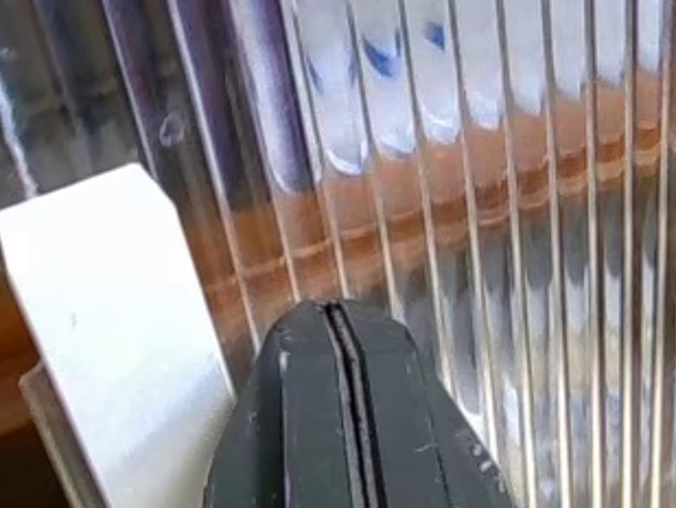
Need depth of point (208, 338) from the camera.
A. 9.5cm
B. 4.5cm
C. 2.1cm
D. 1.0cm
A
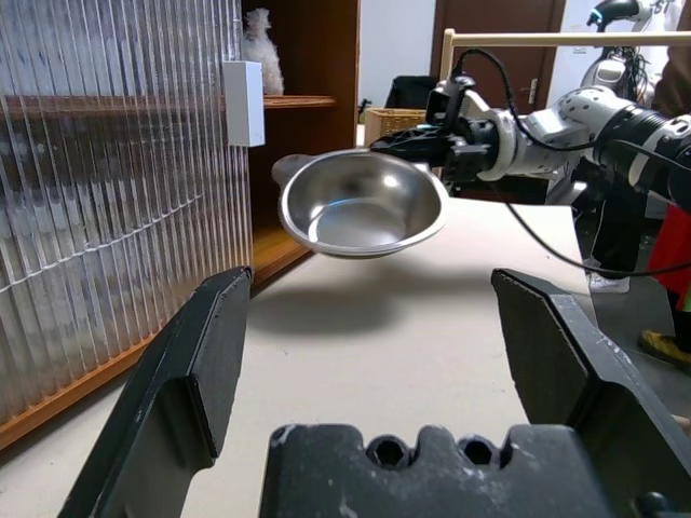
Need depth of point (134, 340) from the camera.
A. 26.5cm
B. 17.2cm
A
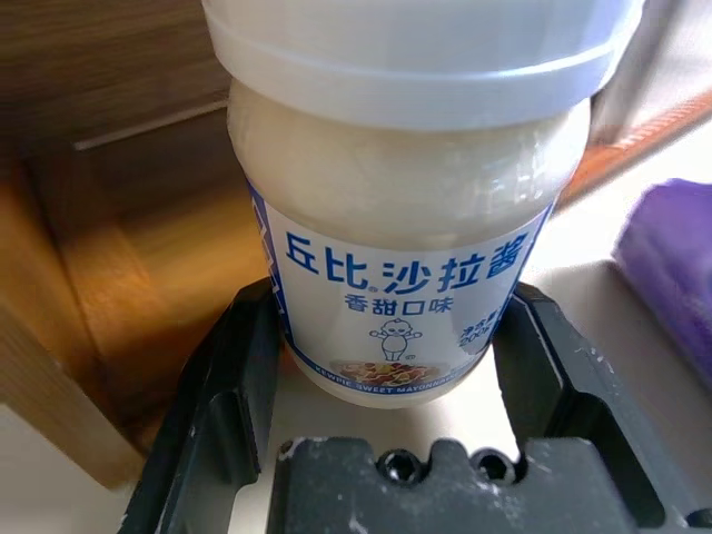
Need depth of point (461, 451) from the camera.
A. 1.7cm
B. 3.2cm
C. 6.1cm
C
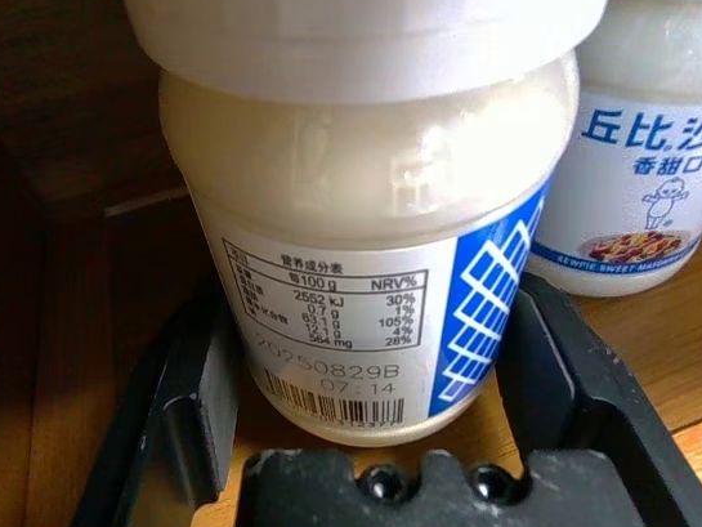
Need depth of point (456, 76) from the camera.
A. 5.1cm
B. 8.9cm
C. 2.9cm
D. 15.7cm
A
